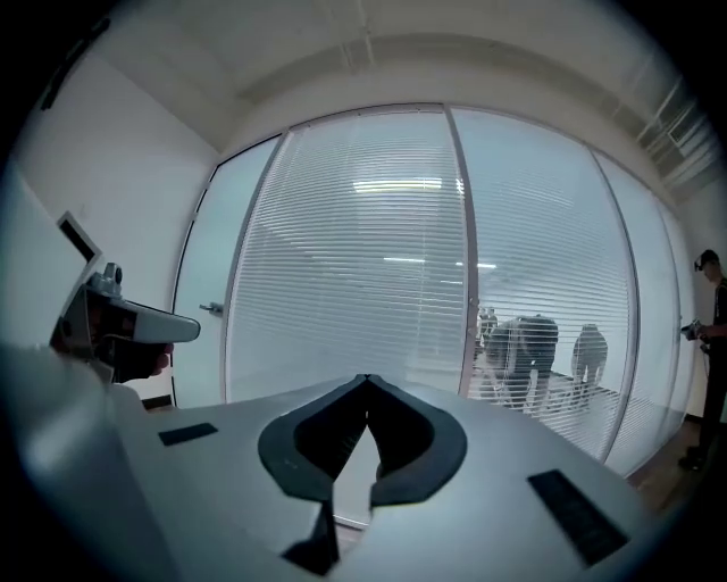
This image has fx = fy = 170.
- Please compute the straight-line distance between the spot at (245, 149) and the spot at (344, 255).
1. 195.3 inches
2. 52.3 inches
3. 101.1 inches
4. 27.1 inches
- 2.
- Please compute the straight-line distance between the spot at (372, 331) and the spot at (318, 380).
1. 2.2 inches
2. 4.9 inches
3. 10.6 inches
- 3.
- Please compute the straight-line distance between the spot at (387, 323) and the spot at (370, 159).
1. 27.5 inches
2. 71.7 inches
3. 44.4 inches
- 1.
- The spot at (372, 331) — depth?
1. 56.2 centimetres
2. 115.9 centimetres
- 1.
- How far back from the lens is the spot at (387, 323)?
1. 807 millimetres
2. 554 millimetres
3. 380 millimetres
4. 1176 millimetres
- 2.
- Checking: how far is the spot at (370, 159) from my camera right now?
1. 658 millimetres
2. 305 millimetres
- 1.
